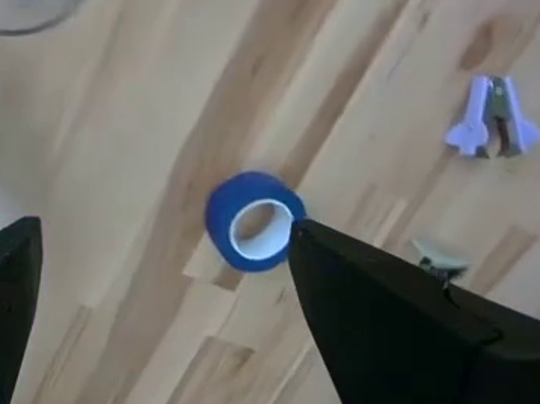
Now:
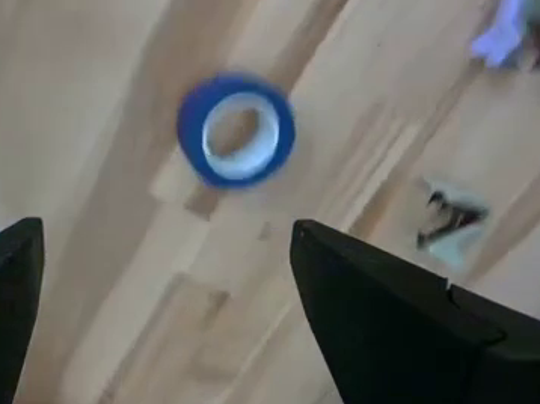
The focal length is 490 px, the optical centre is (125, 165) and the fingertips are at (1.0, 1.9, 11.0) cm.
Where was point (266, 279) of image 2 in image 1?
[282, 332]
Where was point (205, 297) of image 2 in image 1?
[232, 354]
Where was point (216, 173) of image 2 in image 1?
[240, 254]
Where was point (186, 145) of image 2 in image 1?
[213, 233]
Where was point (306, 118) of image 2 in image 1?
[314, 201]
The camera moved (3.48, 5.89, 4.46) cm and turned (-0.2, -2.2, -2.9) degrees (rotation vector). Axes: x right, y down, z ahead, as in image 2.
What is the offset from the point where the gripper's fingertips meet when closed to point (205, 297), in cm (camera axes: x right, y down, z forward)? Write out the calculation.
In image 1: (232, 354)
Lens distortion: small
Corrected for the turn = (232, 354) rotated by (0.2, 2.2, 2.9) degrees = (242, 359)
Shift in y = 359 - 297 = 62 px
Pixels from centre = 359 - 165 = 194 px
Depth = (focal length · move down - pixels from centre · move ahead) / shift = (490 · 5.89 - 194 · 4.46) / 62 = (2886.1 - 865.24) / 62 = 2020.86 / 62 = 32.6 cm
Right of the camera = (x - centre x) · depth / focal length = (205 - 125) · 32.6 / 490 = 5.3 cm
Down from the camera = (y - centre y) · depth / focal length = (297 - 165) · 32.6 / 490 = 8.8 cm
Offset = (right, down, depth) - fingertips = (5.3, 8.8, 32.6) - (1.0, 1.9, 11.0) = (4.3, 6.9, 21.6) cm
Would closing now pinch that exact spot? no
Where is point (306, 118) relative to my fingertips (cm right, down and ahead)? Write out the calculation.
In image 1: (314, 201)
Lens distortion: small
Corrected for the turn = (314, 201) rotated by (0.2, 2.2, 2.9) degrees = (334, 210)
Shift in y = 210 - 118 = 92 px
Pixels from centre = 210 - 165 = 45 px
Depth = (focal length · move down - pixels from centre · move ahead) / shift = (490 · 5.89 - 45 · 4.46) / 92 = (2886.1 - 200.7) / 92 = 2685.4 / 92 = 29.2 cm
Right of the camera = (x - centre x) · depth / focal length = (306 - 125) · 29.2 / 490 = 10.8 cm
Down from the camera = (y - centre y) · depth / focal length = (118 - 165) · 29.2 / 490 = -2.8 cm
Offset = (right, down, depth) - fingertips = (10.8, -2.8, 29.2) - (1.0, 1.9, 11.0) = (9.8, -4.7, 18.2) cm
Would closing now pinch that exact spot? no
